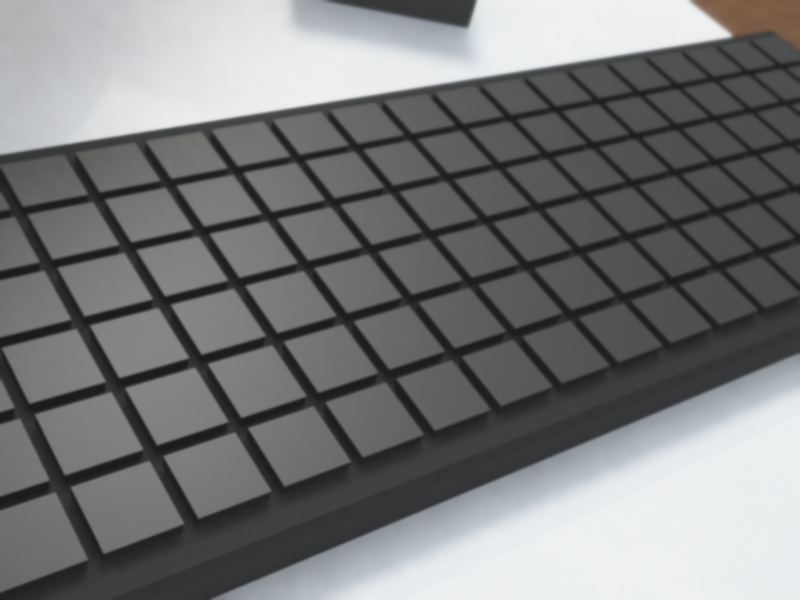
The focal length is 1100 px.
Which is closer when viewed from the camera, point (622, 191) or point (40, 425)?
point (40, 425)

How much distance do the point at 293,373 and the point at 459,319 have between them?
1.80 inches

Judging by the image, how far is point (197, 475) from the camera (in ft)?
0.72

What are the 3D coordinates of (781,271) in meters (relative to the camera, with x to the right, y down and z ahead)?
(0.110, -0.008, 0.319)

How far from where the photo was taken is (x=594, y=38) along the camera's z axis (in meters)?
0.43

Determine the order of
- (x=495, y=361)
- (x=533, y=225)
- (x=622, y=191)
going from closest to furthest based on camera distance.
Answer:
1. (x=495, y=361)
2. (x=533, y=225)
3. (x=622, y=191)

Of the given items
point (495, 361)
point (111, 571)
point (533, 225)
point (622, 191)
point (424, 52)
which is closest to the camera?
point (111, 571)

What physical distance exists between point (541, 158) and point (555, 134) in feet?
0.04

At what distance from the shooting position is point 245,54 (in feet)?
1.18

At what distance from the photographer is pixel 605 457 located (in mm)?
272

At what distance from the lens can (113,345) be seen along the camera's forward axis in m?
0.24

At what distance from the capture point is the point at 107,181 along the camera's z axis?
274 mm

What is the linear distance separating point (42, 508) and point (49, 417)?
22 millimetres

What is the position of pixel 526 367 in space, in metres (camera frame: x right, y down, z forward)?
(0.030, 0.016, 0.263)

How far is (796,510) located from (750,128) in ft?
0.49

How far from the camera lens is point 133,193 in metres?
0.28

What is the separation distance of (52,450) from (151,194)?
82 millimetres

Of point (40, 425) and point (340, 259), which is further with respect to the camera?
point (340, 259)

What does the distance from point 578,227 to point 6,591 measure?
18.0 cm

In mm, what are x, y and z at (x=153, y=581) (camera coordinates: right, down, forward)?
(-45, 52, 203)

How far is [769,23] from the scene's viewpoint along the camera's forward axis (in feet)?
8.56

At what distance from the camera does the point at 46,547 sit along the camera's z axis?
0.654 ft

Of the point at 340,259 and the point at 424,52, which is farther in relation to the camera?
the point at 424,52
